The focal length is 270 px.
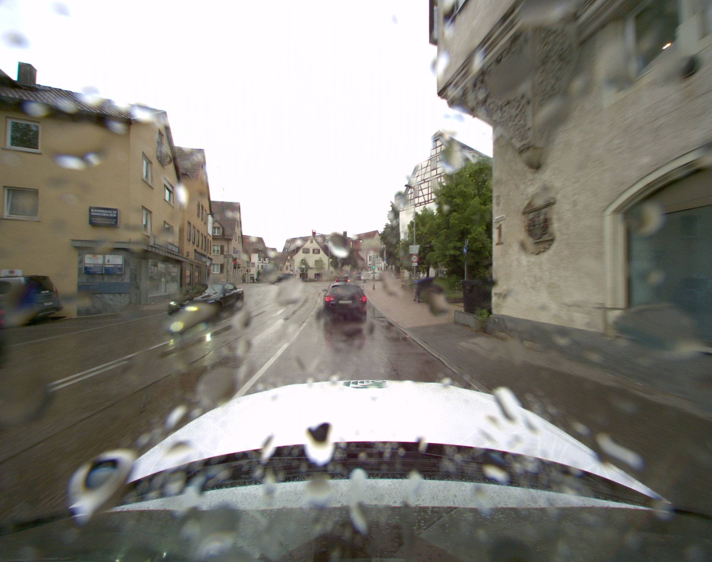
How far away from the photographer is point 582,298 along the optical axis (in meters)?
4.47

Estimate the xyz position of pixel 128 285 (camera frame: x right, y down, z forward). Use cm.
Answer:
(-1073, 28, 1231)

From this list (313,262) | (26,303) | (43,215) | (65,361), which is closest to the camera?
(26,303)

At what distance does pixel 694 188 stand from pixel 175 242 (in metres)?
24.1

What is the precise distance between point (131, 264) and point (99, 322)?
379 cm

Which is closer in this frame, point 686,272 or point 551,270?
point 686,272

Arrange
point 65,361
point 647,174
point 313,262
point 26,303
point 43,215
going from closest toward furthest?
point 647,174 < point 26,303 < point 65,361 < point 43,215 < point 313,262

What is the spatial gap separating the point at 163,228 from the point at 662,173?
21.8m

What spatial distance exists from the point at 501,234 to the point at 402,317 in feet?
17.4

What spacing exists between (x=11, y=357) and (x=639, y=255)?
9.39 meters

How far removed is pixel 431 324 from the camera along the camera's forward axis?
28.7 feet

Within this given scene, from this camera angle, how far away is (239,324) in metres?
9.41

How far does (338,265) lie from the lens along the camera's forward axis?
2146 inches

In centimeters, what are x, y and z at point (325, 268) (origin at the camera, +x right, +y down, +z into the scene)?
(-900, -271, 6752)

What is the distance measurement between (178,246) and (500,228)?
75.8 ft

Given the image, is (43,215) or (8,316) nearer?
(8,316)

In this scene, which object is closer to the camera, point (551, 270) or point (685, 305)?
point (685, 305)

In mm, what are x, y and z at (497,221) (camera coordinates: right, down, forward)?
(3408, -1419, 6637)

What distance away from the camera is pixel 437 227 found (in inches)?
686

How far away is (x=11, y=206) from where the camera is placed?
11.1m

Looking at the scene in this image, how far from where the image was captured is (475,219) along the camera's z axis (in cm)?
1566

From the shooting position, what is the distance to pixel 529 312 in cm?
564

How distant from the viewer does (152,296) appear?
14.7 m
